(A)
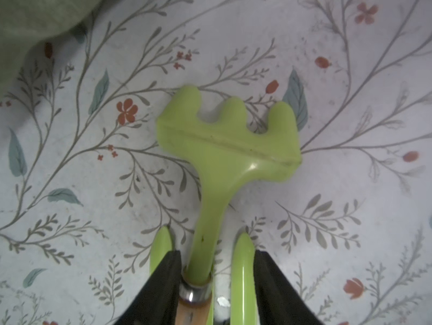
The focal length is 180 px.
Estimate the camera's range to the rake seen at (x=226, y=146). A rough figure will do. 9 cm
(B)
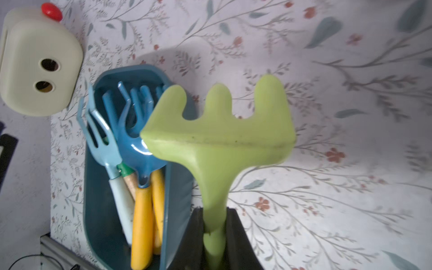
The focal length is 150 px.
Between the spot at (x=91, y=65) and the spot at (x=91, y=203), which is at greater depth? the spot at (x=91, y=65)
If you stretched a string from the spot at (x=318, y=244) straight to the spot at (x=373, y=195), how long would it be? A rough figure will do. 7 cm
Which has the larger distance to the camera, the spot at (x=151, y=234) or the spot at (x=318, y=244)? the spot at (x=151, y=234)
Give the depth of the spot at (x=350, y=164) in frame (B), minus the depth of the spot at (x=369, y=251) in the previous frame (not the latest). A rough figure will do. 3 cm
